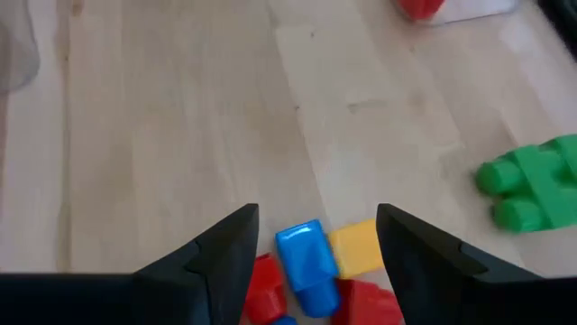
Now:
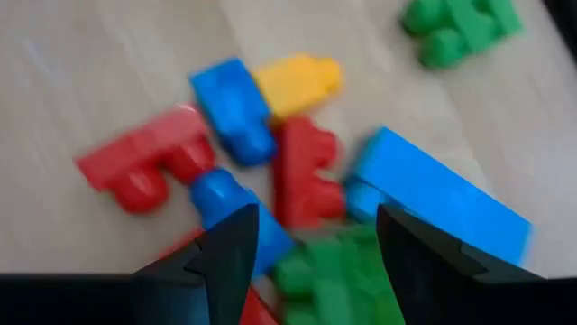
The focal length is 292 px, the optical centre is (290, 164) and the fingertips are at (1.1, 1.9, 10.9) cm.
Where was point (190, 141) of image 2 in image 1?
[269, 290]
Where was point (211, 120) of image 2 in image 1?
[287, 273]
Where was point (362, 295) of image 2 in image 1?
out of view
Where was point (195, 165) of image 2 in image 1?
[272, 313]
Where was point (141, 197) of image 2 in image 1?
out of view
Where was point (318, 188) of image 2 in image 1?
out of view
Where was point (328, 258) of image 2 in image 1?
out of view
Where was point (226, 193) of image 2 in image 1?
out of view
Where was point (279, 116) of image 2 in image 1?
[346, 275]
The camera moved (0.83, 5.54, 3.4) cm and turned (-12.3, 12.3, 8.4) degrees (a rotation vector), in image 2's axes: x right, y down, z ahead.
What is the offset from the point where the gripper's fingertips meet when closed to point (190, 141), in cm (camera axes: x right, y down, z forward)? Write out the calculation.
In image 1: (269, 290)
Lens distortion: small
Without the rotation = (269, 290) rotated by (12.3, -12.3, -8.4) degrees = (221, 230)
Shift in y = 230 - 141 = 89 px
Pixels from centre = 230 - 164 = 66 px
Depth = (focal length * move down - pixels from centre * move ahead) / shift = (292 * 5.54 - 66 * 3.4) / 89 = (1617.68 - 224.4) / 89 = 1393.28 / 89 = 15.7 cm
Right of the camera = (x - centre x) * depth / focal length = (190 - 290) * 15.7 / 292 = -5.4 cm
Down from the camera = (y - centre y) * depth / focal length = (141 - 164) * 15.7 / 292 = -1.2 cm
Offset = (right, down, depth) - fingertips = (-5.4, -1.2, 15.7) - (1.1, 1.9, 10.9) = (-6.5, -3.1, 4.8) cm
Between the fingers? no
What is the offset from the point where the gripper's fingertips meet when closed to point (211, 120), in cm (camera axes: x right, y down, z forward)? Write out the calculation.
In image 1: (287, 273)
Lens distortion: small
Without the rotation = (287, 273) rotated by (12.3, -12.3, -8.4) degrees = (236, 211)
Shift in y = 211 - 120 = 91 px
Pixels from centre = 211 - 164 = 47 px
Depth = (focal length * move down - pixels from centre * move ahead) / shift = (292 * 5.54 - 47 * 3.4) / 91 = (1617.68 - 159.8) / 91 = 1457.88 / 91 = 16.0 cm
Right of the camera = (x - centre x) * depth / focal length = (211 - 290) * 16.0 / 292 = -4.3 cm
Down from the camera = (y - centre y) * depth / focal length = (120 - 164) * 16.0 / 292 = -2.4 cm
Offset = (right, down, depth) - fingertips = (-4.3, -2.4, 16.0) - (1.1, 1.9, 10.9) = (-5.4, -4.3, 5.1) cm
Between the fingers? no
